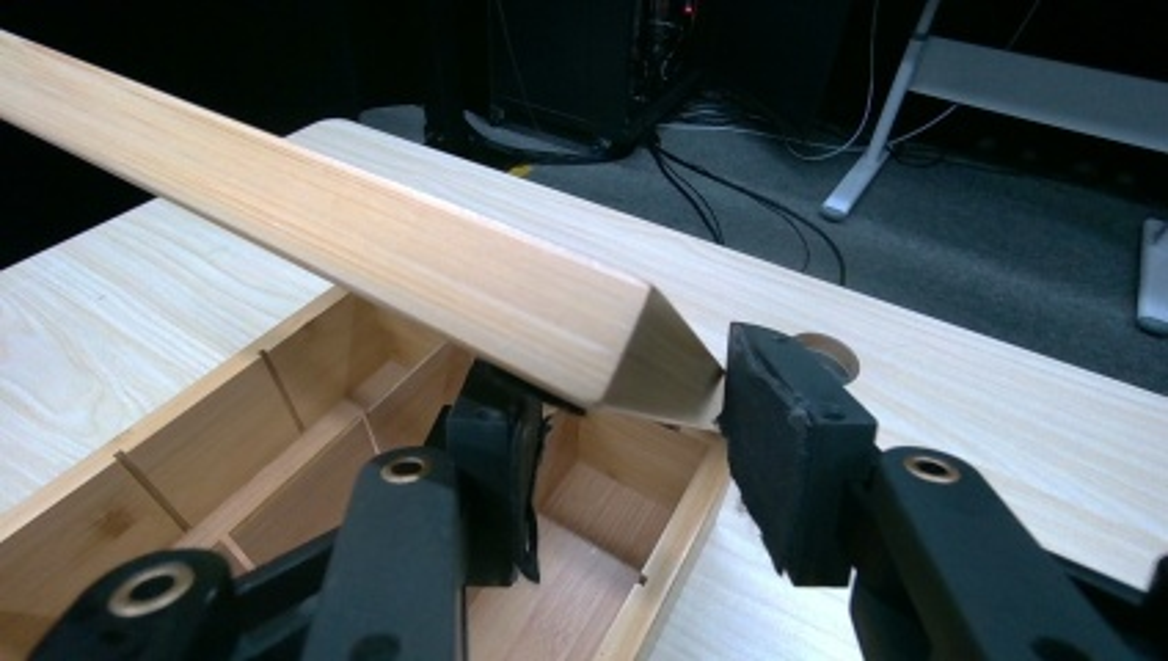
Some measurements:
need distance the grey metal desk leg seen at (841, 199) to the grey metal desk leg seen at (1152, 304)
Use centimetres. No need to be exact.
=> approximately 73 cm
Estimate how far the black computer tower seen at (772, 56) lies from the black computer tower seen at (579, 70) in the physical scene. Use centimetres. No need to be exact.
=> approximately 70 cm
